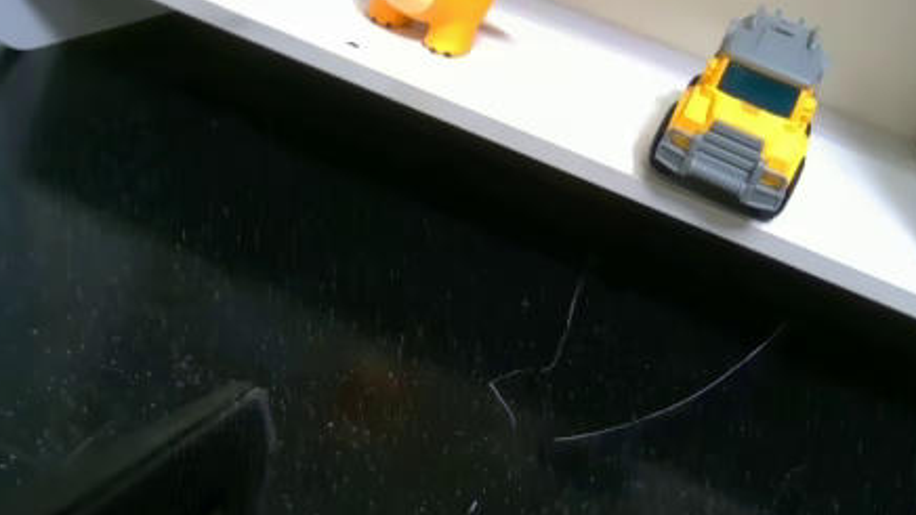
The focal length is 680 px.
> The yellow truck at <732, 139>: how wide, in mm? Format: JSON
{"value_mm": 54}
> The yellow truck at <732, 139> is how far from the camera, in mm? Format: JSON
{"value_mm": 276}
